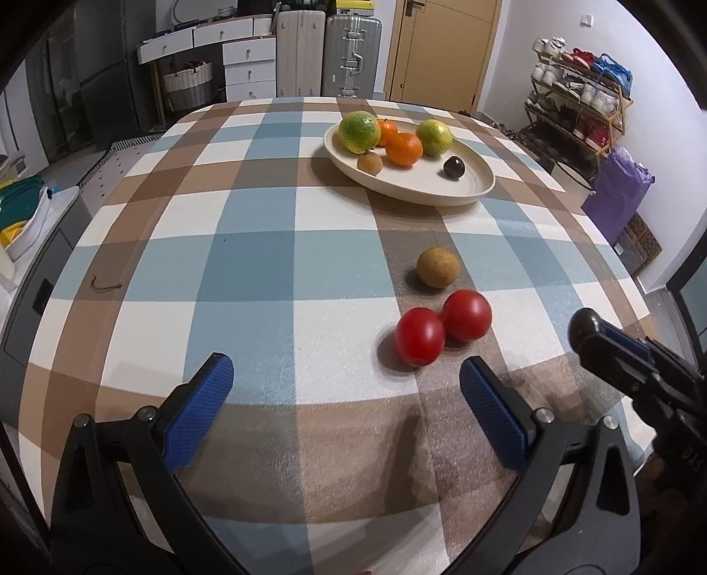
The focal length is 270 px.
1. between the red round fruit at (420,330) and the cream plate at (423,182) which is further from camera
the cream plate
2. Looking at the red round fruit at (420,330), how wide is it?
33mm
